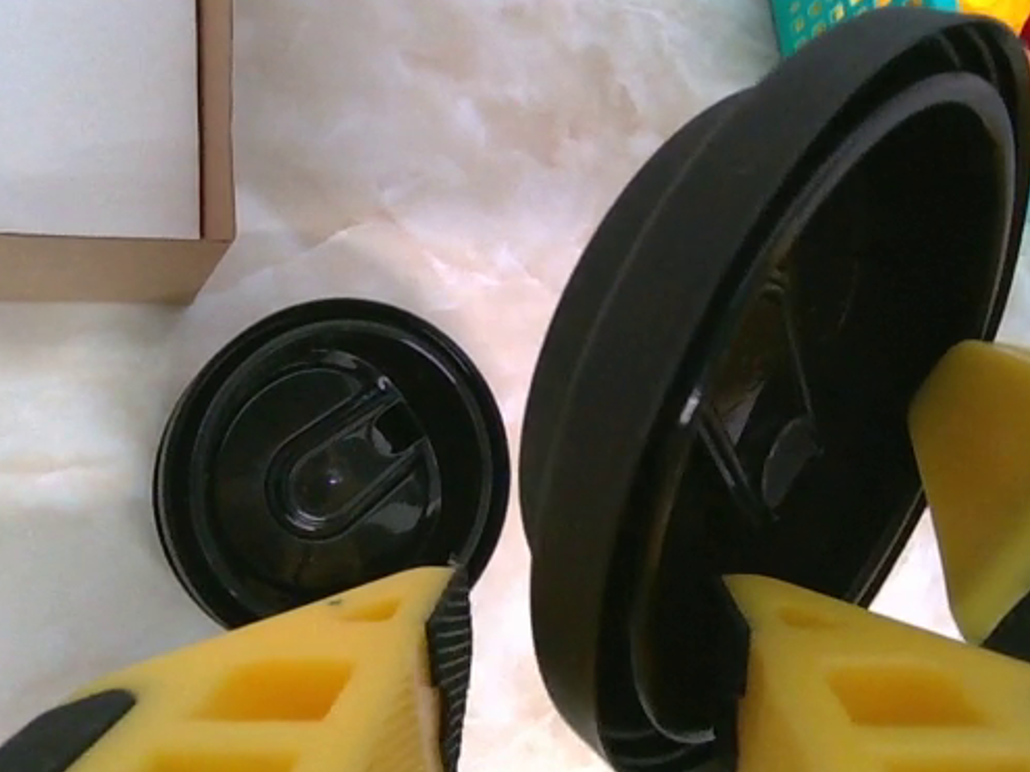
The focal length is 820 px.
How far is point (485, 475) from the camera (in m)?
0.23
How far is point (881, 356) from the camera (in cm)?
12.6
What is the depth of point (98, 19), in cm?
20.4
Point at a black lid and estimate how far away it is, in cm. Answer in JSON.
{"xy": [336, 452], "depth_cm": 22.1}
